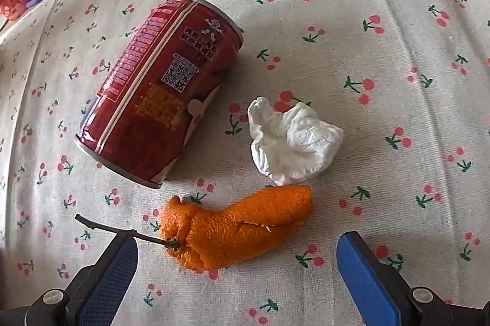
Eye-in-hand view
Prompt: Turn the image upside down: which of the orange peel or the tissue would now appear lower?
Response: the tissue

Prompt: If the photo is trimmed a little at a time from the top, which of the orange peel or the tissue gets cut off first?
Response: the tissue

